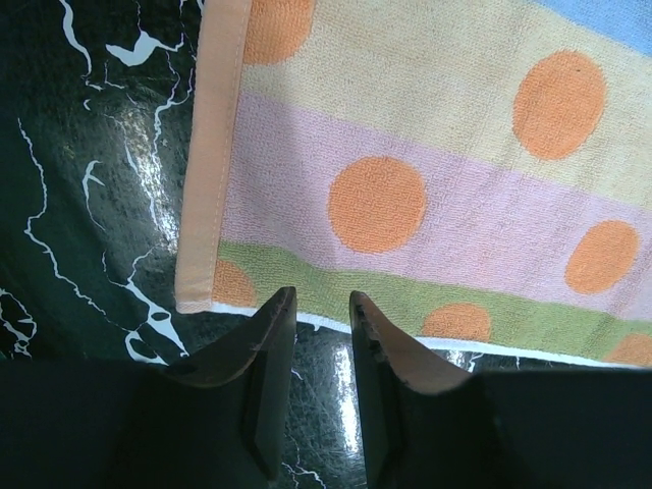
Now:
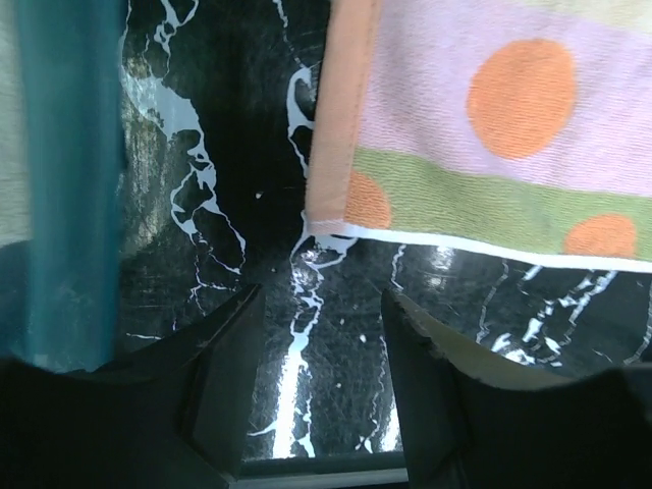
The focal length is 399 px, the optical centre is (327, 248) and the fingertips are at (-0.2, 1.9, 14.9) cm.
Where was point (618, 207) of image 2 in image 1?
[471, 298]
